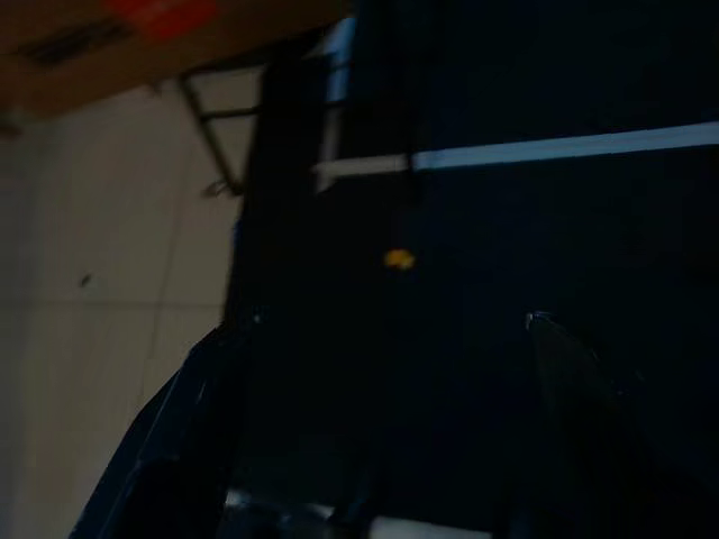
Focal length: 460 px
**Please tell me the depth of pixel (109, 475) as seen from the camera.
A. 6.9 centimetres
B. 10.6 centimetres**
A

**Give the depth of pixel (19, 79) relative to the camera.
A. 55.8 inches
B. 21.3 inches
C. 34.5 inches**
B

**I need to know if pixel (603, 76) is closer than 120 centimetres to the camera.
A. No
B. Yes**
B

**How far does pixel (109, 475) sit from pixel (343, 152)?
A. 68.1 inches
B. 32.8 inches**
B

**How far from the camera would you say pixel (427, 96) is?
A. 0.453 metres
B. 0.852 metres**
B

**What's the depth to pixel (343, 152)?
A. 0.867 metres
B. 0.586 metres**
A

